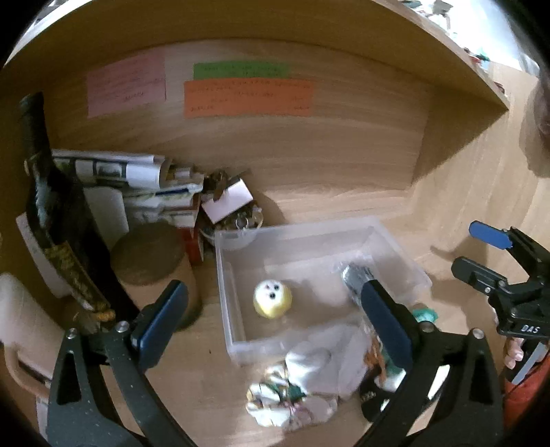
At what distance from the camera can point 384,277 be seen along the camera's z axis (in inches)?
11.75

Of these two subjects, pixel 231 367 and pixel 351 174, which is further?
pixel 351 174

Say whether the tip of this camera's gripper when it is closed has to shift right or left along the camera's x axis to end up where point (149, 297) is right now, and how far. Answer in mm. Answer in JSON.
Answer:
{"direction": "left", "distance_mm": 122}

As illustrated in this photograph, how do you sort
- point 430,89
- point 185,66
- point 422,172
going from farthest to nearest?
1. point 422,172
2. point 430,89
3. point 185,66

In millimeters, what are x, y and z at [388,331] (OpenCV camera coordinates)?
(47, 46, 71)

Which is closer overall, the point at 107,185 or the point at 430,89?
the point at 107,185

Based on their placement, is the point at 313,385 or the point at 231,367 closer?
the point at 313,385

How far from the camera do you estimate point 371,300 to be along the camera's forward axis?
3.56 inches

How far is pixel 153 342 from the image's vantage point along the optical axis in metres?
0.062

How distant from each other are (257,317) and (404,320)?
0.215 meters

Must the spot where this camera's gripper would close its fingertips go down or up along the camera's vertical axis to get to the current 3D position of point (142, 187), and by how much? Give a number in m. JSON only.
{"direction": "up", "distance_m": 0.075}

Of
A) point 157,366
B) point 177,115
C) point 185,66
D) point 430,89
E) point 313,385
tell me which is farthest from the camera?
point 430,89

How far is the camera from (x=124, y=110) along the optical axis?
22.8cm

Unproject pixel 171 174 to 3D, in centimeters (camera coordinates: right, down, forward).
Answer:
(-14.8, -7.0, 26.8)

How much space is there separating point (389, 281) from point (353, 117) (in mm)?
293

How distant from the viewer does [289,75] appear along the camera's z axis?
270mm

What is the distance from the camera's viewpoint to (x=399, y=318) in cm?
6.7

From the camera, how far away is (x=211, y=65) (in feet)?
0.766

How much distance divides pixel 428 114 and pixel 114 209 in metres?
0.617

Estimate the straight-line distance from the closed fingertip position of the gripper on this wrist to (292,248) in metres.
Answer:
0.186

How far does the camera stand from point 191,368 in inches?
7.24

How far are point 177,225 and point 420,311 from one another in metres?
0.341

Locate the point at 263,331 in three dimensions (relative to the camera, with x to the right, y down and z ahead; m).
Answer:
(-0.015, 0.133, 0.233)

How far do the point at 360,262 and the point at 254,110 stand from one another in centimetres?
30.3

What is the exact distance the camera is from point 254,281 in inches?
11.71

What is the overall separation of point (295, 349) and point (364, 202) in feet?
1.269

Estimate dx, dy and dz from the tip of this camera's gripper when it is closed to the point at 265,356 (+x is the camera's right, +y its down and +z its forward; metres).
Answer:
(-0.010, 0.106, 0.061)
